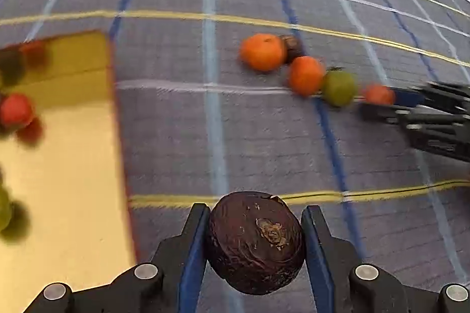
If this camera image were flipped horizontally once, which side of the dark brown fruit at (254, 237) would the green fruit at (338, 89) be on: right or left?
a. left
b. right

a

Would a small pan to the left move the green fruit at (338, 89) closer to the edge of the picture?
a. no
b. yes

b

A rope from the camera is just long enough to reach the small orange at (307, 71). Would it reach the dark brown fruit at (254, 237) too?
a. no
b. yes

b

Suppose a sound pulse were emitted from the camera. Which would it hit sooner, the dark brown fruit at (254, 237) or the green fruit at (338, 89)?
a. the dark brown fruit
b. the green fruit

a

